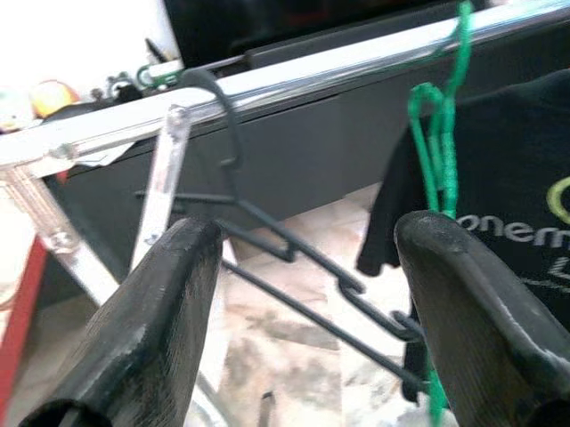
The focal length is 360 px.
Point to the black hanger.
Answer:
[312,255]

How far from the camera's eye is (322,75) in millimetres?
234

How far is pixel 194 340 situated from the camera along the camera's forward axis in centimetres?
7.6

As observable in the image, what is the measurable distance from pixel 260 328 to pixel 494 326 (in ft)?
3.43

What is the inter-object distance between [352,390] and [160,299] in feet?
3.10

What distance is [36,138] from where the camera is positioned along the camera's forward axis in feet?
0.66

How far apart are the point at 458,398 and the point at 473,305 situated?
0.02 m

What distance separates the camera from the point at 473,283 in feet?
0.22

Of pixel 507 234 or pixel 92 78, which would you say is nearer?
pixel 507 234

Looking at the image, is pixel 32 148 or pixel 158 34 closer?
pixel 32 148

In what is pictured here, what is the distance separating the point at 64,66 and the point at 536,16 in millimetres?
1109

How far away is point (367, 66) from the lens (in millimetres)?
238

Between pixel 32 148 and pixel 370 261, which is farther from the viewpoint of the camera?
pixel 370 261

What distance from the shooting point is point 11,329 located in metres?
0.27

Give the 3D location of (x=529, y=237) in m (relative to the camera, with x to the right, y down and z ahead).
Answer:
(0.285, 0.028, 0.431)

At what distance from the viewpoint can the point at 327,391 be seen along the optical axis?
896 mm

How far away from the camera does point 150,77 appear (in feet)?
3.44

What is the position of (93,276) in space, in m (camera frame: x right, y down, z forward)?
(-0.141, 0.045, 0.260)
